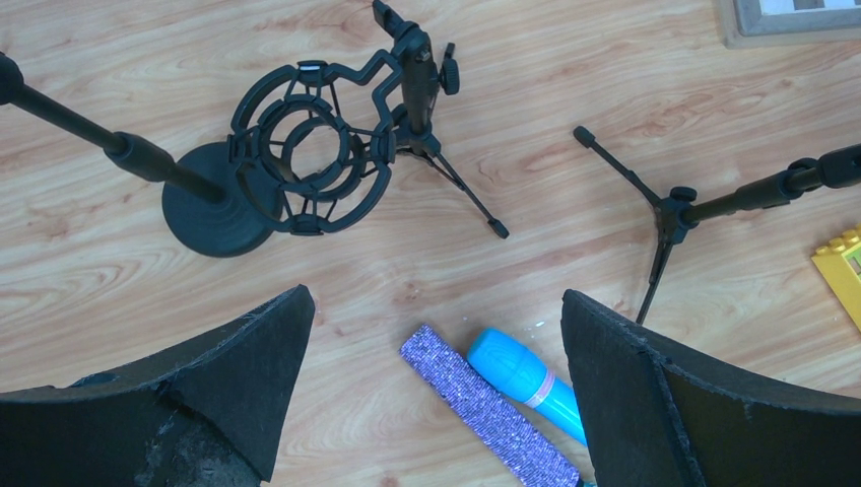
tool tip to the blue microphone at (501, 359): 0.234 m.
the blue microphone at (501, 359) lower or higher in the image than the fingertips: Lower.
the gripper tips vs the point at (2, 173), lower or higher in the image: Lower.
